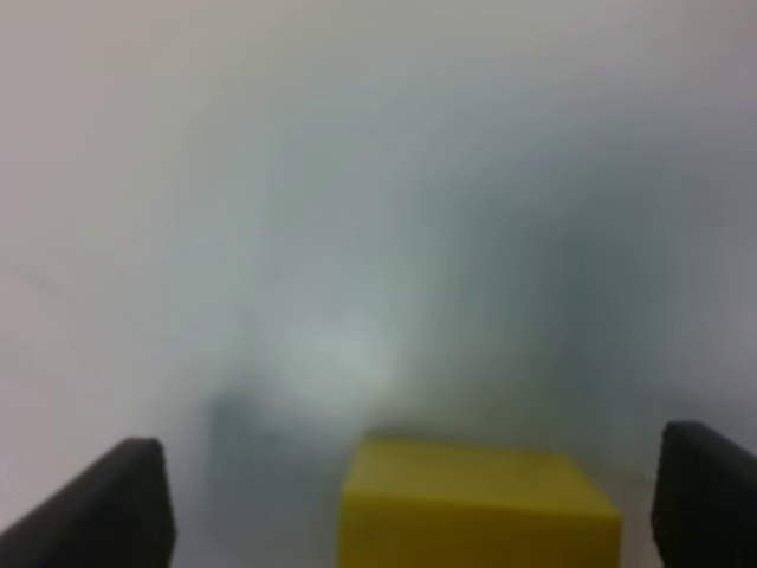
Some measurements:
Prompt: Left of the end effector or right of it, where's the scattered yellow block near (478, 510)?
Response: Right.

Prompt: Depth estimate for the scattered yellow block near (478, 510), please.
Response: 10.7 cm.

